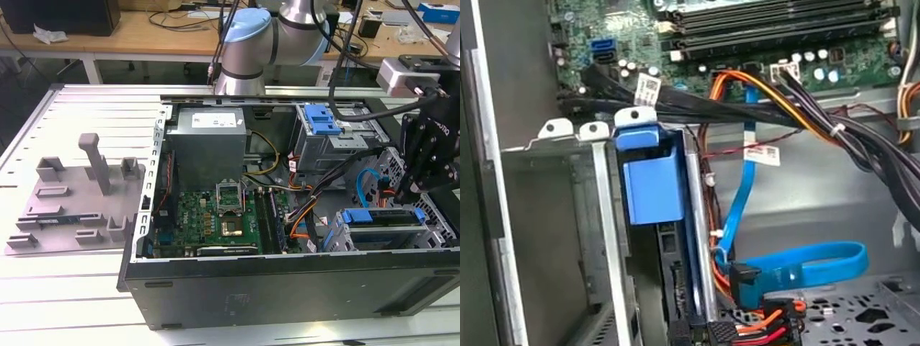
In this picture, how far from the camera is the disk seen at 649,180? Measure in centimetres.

Depth: 17.9 cm.

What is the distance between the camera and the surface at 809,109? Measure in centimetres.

Estimated at 26.0 cm.

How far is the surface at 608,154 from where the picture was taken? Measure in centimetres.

Its depth is about 18.7 cm.

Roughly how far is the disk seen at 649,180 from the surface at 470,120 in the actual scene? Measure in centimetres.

Straight line: 7.4 cm.

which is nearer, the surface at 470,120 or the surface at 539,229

Going with the surface at 470,120.

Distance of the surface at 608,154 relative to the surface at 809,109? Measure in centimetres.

About 13.2 cm.

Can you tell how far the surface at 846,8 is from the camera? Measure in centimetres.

Its depth is about 30.1 cm.

